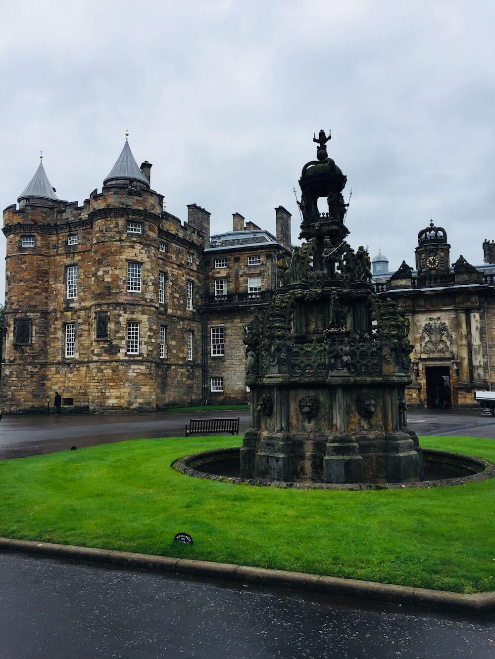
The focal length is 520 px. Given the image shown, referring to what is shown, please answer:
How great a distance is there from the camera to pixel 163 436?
20109mm

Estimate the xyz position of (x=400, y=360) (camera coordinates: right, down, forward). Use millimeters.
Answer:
(3153, 642, 10758)

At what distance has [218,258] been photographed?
49.4 meters

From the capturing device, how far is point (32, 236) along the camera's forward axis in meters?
42.2

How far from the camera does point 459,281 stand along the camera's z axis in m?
39.9

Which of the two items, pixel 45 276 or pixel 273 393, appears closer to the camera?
pixel 273 393

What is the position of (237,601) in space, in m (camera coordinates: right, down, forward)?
(-0.10, 2.81, 5.39)

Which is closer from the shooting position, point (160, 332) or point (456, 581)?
point (456, 581)

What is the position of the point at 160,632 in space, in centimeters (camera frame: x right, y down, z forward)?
(-80, 278, 480)

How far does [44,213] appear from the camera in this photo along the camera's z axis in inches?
1674

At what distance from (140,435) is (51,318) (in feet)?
79.2

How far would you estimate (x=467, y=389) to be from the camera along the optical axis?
38.1 metres

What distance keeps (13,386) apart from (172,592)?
128ft

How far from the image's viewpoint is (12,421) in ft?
102

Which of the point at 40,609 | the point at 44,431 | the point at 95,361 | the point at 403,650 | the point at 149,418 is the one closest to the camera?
the point at 403,650

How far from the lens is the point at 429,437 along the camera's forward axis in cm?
1773

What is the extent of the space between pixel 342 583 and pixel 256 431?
6353 millimetres

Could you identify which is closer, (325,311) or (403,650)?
(403,650)

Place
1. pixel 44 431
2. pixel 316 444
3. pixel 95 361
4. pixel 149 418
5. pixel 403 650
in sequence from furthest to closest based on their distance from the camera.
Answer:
pixel 95 361 → pixel 149 418 → pixel 44 431 → pixel 316 444 → pixel 403 650

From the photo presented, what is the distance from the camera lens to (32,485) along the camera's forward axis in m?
10.5

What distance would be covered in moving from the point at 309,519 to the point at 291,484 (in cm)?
209

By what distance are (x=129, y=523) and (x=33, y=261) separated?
3859cm

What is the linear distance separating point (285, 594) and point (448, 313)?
37.5m
